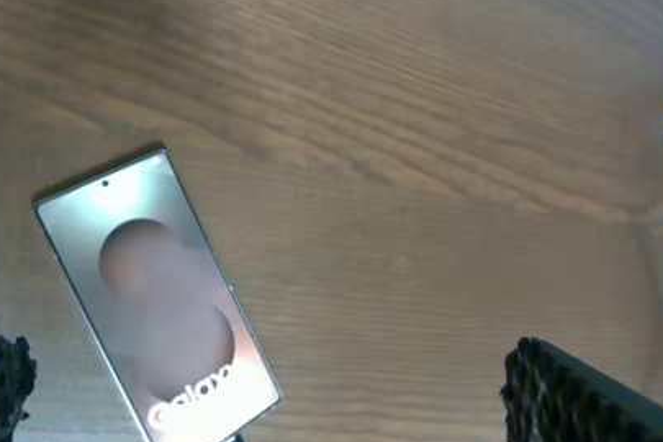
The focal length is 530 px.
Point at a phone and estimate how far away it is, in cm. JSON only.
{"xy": [266, 367], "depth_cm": 31.4}
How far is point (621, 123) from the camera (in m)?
0.53
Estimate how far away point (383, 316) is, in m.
0.37
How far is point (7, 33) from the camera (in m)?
0.28
